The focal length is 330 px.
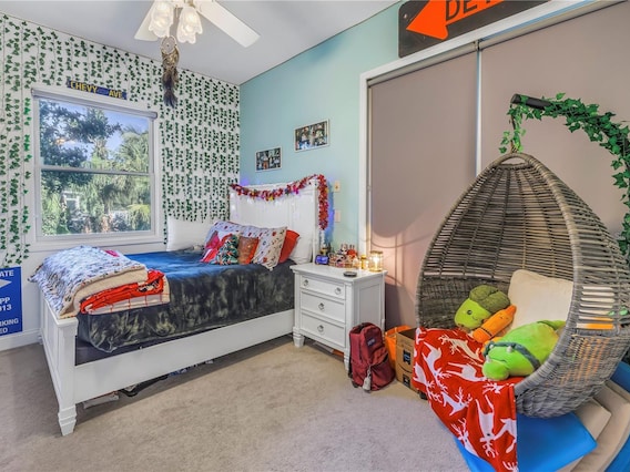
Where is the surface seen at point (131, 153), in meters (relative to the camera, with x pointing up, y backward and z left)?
(0.90, -3.47, 2.01)

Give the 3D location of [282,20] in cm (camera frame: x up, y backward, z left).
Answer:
(186, -281, 29)

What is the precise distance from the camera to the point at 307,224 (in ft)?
10.3

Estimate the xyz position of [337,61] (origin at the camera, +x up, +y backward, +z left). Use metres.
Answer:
(1.63, -3.06, -0.20)

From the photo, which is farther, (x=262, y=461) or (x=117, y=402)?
(x=117, y=402)

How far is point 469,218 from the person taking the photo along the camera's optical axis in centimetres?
191

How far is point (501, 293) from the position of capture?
5.96ft

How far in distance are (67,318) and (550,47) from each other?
3.13m

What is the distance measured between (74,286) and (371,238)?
218 cm

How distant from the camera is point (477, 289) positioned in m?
1.82

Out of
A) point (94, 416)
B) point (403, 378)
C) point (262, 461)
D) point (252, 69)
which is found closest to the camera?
point (262, 461)

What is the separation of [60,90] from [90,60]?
43cm

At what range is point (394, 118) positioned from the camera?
2.74 meters

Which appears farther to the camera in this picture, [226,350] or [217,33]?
[217,33]

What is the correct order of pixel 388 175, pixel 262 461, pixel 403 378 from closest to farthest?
pixel 262 461 → pixel 403 378 → pixel 388 175

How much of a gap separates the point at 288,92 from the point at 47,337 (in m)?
3.11

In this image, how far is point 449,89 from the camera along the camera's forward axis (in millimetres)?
2406

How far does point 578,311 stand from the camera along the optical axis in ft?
3.61

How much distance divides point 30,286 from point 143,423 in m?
2.03

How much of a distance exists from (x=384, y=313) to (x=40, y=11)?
3.81 m

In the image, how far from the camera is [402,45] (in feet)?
8.33

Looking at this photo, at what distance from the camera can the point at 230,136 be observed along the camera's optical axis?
4180mm

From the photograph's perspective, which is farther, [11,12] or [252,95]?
[252,95]
